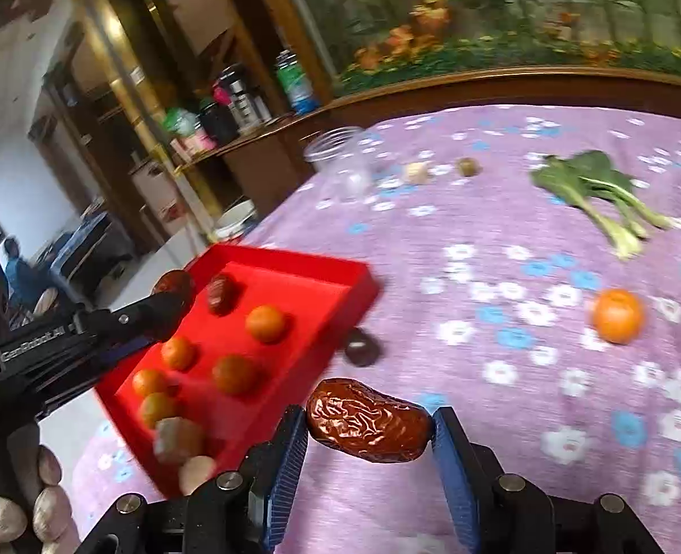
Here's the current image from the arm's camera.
<question>Which sits closer to the camera, the spot at pixel 538,446 or the spot at pixel 216,140, in this frame?</question>
<answer>Going with the spot at pixel 538,446.</answer>
<question>What is the depth separation between the spot at pixel 598,346 and the spot at pixel 92,242, the farther of the two?</question>
<answer>Roughly 2782 millimeters.</answer>
<question>In this image, is the spot at pixel 414,358 over 400 millimeters away from the camera? True or false?</question>
<answer>False</answer>
<question>Find the distance between the spot at pixel 216,140 and the spot at pixel 538,446.</question>
<answer>I get 1883 millimeters.</answer>
<question>Guess how far the spot at pixel 506,284 is from the lens.</question>
<answer>The camera is 252 millimeters from the spot at pixel 506,284.</answer>
<question>Measure the spot at pixel 598,346 to the spot at pixel 506,284, straight line.</question>
<answer>The distance is about 90 millimeters.</answer>
<question>Depth reading at the spot at pixel 533,249?</question>
<answer>I'd say 268 millimeters.</answer>
